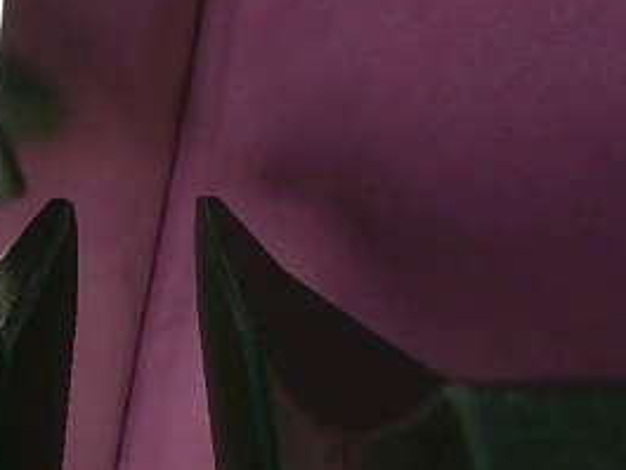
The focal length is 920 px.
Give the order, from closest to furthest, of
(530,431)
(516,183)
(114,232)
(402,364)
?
(530,431)
(402,364)
(516,183)
(114,232)

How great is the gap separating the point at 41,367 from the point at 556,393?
0.070 metres

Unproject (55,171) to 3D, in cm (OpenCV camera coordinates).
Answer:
(-4.1, -1.0, 14.3)

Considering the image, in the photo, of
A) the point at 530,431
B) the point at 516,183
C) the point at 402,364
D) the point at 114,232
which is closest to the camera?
the point at 530,431

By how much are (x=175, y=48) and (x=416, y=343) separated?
0.061 meters

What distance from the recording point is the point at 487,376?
135mm

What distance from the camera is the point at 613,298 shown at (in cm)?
12.0

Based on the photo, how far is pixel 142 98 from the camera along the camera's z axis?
152 millimetres

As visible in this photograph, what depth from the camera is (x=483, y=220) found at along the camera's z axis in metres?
0.129

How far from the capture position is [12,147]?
0.134 m

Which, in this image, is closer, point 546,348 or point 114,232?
point 546,348

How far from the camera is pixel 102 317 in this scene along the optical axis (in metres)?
0.173

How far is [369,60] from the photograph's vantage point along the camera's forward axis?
0.135 m

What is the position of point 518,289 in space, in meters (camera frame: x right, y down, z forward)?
(0.026, 0.007, 0.128)

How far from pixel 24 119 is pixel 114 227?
0.035 meters

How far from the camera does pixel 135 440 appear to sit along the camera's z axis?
19.8 centimetres

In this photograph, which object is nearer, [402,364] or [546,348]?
[402,364]

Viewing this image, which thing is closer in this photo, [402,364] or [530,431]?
[530,431]

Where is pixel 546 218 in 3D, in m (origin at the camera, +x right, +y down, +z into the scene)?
(0.029, -0.003, 0.123)

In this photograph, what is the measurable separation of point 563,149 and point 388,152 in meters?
0.026

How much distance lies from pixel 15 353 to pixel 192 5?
0.082 m

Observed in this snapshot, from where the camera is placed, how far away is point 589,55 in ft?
0.373
